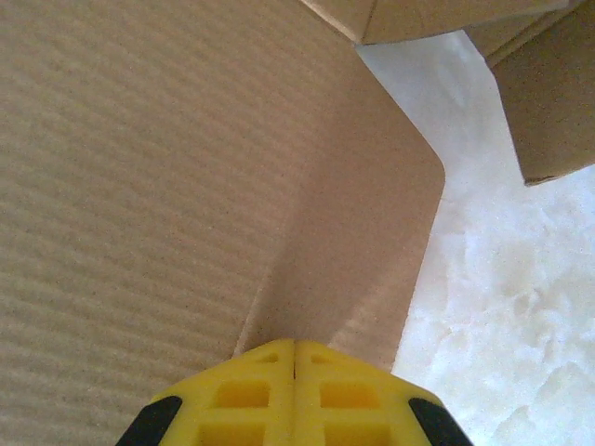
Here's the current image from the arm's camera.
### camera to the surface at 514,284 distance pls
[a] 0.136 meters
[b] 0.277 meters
a

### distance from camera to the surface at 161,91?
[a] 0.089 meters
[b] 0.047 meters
a

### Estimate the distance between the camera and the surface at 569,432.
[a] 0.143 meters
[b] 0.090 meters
a

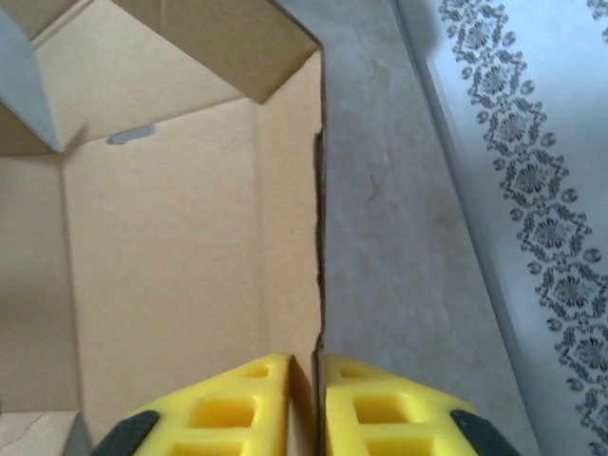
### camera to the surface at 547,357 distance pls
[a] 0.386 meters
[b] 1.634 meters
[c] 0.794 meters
a

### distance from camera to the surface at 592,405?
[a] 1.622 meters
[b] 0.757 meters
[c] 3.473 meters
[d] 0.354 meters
d

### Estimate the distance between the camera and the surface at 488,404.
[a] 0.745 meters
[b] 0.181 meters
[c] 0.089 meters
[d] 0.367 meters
d

